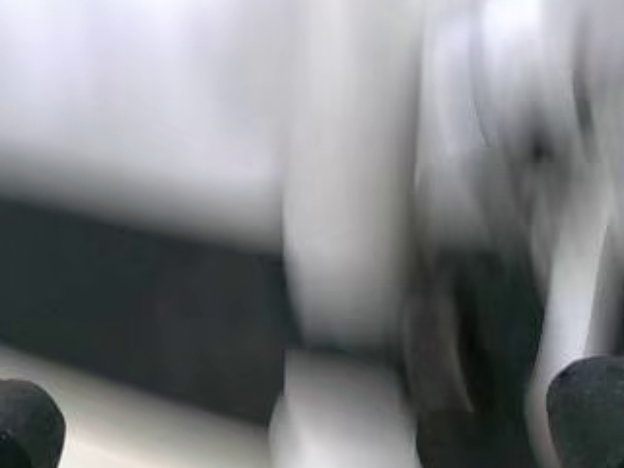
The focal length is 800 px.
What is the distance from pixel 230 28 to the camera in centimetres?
57.3

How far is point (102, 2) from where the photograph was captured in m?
0.619

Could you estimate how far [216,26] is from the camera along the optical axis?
578 millimetres

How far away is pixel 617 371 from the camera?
0.092 metres

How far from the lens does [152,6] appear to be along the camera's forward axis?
0.598 meters

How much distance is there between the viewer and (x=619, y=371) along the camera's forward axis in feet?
0.302

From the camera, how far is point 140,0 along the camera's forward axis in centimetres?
60.0

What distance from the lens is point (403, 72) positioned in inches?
20.25
